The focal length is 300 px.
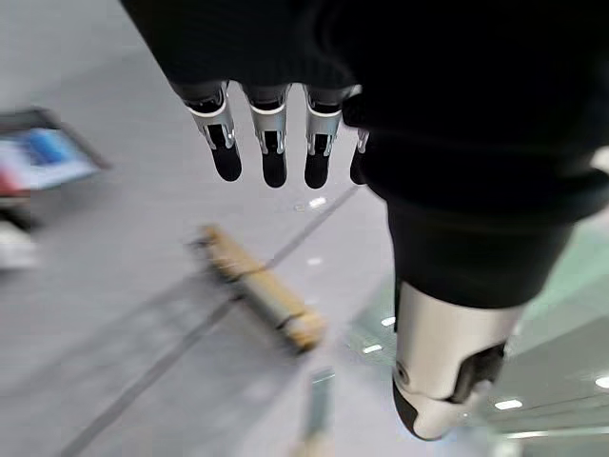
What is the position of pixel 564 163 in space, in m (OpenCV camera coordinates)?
(0.066, -0.022, 0.077)

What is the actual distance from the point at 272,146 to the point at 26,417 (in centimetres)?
57.0

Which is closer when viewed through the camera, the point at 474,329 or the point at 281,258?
the point at 474,329

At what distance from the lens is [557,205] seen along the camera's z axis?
0.08 m

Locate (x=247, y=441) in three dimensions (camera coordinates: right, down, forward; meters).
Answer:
(-0.093, 0.293, 0.449)

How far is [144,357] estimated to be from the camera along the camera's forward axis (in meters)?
0.51

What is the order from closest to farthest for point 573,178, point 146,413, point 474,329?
1. point 573,178
2. point 474,329
3. point 146,413

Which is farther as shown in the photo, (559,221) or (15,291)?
(15,291)

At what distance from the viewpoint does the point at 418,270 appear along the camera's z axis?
125mm

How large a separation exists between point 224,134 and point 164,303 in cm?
49.5

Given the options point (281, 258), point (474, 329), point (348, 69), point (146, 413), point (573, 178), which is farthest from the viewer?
point (281, 258)

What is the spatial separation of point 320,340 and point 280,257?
0.20m

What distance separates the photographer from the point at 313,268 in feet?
2.09

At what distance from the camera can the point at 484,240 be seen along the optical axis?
0.335 feet

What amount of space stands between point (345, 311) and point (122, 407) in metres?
0.40

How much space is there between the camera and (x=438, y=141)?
0.08 m

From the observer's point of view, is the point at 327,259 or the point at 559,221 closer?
the point at 559,221

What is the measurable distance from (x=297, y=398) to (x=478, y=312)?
1.430ft

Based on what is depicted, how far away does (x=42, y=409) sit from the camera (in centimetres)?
44.8

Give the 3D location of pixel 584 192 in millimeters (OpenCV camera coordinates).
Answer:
(75, -15, 81)

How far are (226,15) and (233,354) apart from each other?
0.54 meters

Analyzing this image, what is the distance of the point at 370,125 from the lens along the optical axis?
0.06 m

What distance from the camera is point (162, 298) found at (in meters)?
0.57
